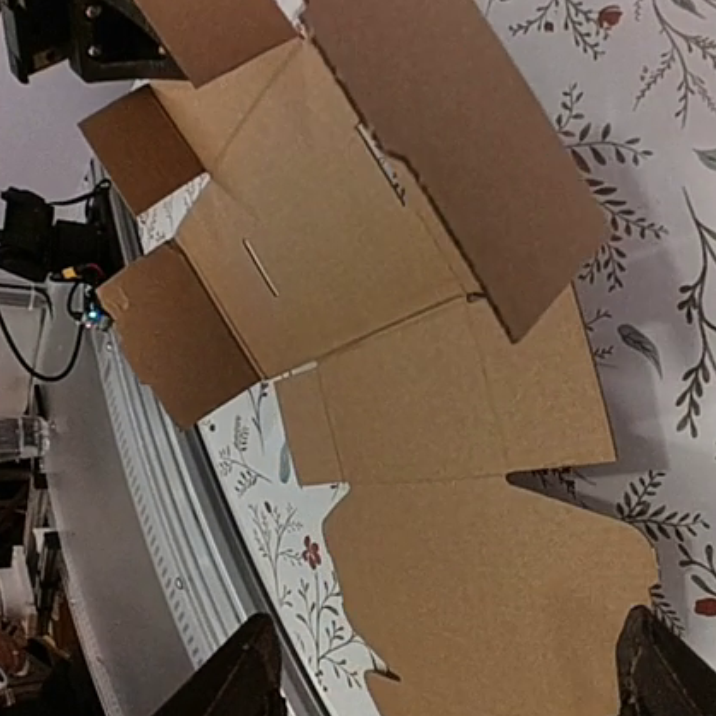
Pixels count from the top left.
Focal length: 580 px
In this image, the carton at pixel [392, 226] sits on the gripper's left.
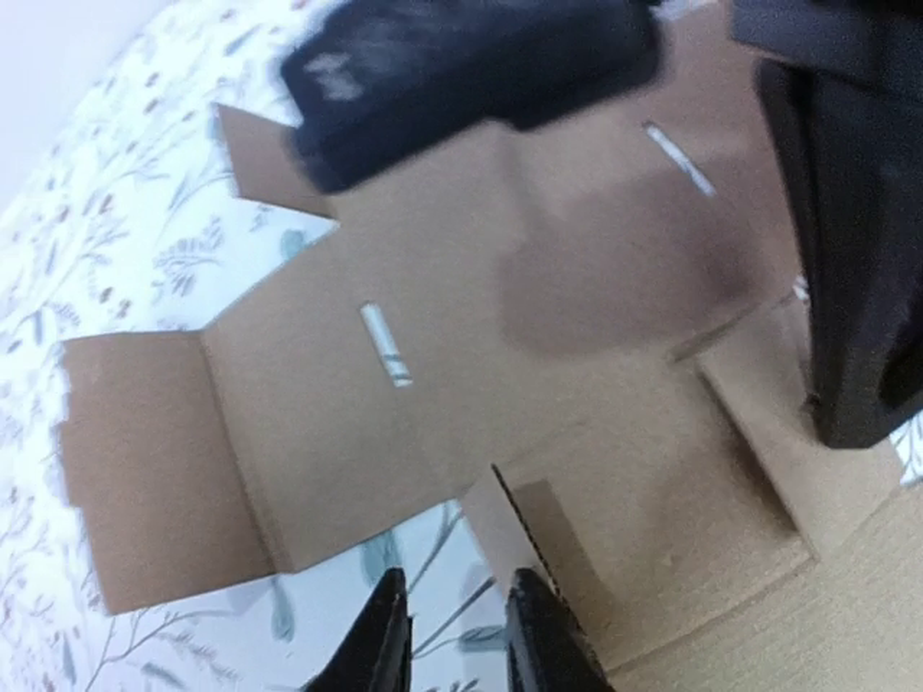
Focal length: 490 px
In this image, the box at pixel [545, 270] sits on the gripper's right.
